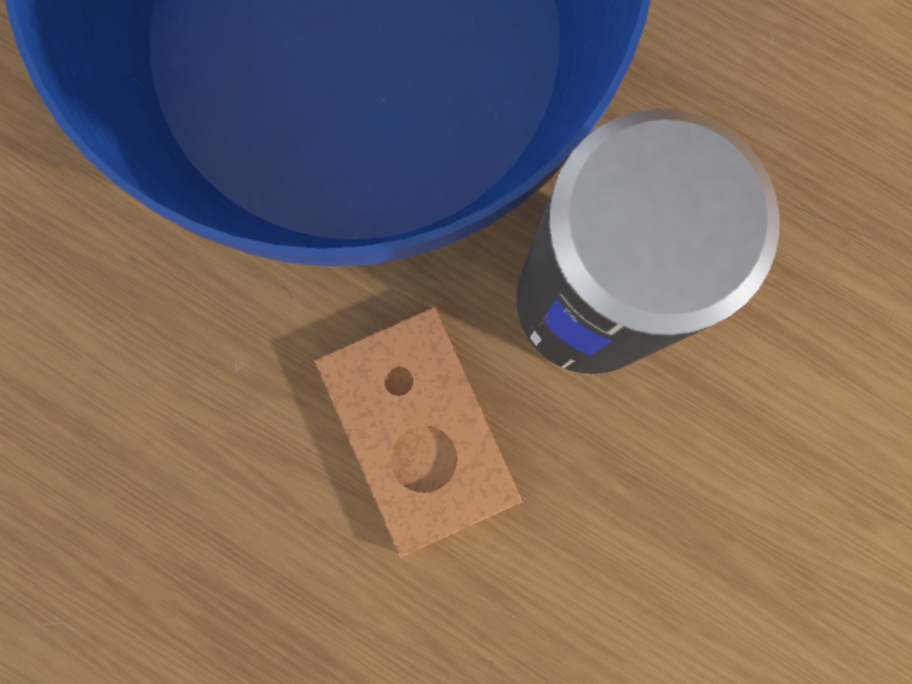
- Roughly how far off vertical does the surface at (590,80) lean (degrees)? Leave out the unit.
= 16
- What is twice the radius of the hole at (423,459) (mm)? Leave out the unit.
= 23
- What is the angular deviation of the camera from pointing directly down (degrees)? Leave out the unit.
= 6
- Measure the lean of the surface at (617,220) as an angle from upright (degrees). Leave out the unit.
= 90
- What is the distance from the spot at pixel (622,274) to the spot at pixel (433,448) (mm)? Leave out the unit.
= 142
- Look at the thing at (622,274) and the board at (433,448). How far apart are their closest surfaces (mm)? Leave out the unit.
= 25
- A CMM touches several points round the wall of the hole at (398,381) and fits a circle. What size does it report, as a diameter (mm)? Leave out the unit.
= 10
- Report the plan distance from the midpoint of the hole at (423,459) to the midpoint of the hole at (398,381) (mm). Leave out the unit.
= 28
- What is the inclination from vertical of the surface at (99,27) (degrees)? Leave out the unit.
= 18
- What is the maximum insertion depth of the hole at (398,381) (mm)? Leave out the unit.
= 5
